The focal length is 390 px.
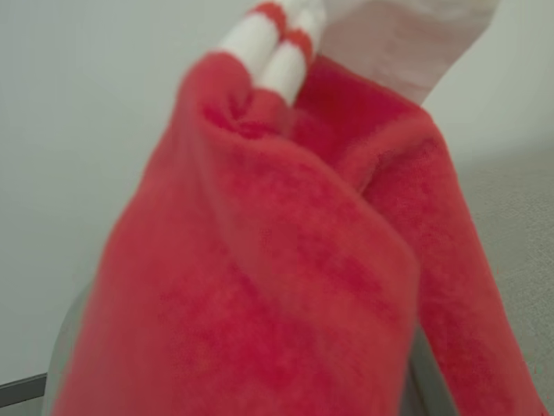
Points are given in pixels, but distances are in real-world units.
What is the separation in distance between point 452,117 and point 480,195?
0.547ft

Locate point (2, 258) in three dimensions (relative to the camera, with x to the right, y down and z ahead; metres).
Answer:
(-0.316, 0.058, 0.480)

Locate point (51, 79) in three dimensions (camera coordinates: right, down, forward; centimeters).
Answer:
(-20.1, -11.6, 36.6)

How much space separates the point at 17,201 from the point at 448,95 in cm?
50.9

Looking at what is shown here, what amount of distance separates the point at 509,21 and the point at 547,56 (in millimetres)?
92

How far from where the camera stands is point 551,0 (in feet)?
1.344

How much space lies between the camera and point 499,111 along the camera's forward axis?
1.643 ft

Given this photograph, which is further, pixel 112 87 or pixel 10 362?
pixel 10 362

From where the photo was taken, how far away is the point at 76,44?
0.352m

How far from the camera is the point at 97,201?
46.2 cm

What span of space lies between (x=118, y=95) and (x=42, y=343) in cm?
41.2

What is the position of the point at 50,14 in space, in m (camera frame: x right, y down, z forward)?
(-0.186, -0.160, 0.333)

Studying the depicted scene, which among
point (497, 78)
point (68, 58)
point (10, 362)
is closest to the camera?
point (68, 58)

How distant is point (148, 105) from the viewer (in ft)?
1.316

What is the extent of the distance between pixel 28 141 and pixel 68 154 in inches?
1.40

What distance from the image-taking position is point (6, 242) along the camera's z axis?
469mm

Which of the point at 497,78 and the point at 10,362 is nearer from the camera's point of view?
the point at 497,78

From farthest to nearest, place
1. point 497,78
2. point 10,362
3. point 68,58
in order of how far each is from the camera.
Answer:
point 10,362, point 497,78, point 68,58

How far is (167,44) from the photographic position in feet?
1.206

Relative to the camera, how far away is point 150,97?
15.61 inches

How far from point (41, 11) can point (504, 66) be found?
19.48 inches

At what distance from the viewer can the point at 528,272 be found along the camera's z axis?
28.6 centimetres
